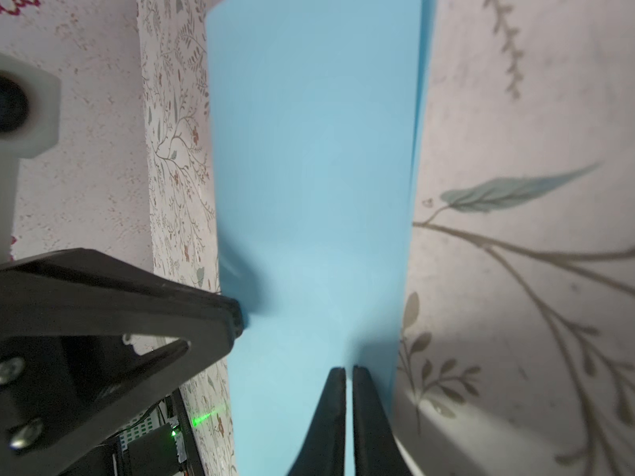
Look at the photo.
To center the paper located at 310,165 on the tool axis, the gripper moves 1.3 cm to the left and 6.5 cm up.
